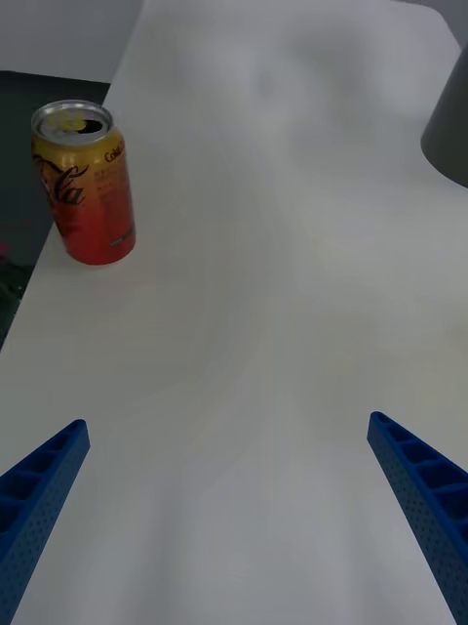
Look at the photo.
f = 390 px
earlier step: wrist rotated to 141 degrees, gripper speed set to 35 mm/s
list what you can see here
soda can, white table, dark grey rounded object, two blue gripper fingers
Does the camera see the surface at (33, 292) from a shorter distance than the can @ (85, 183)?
no
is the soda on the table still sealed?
no, it's been opened
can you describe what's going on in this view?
the camera looks down at a mostly bare white table, with a yellow and red coca-cola can near the left edge. part of a dark grey rounded object shows at the right edge. two blue gripper fingers are spread apart at the bottom, holding nothing.
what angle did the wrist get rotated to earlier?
the wrist was rotated to 141 degrees.
